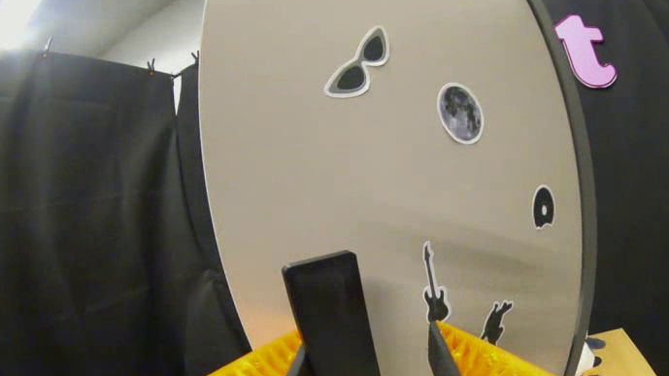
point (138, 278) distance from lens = 82.4 cm.
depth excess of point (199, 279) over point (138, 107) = 14.1 cm.
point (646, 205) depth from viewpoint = 53.3 cm.
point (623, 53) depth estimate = 51.6 cm.
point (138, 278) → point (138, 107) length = 63.9 cm.
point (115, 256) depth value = 77.0 cm.
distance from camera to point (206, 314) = 101.6 cm.
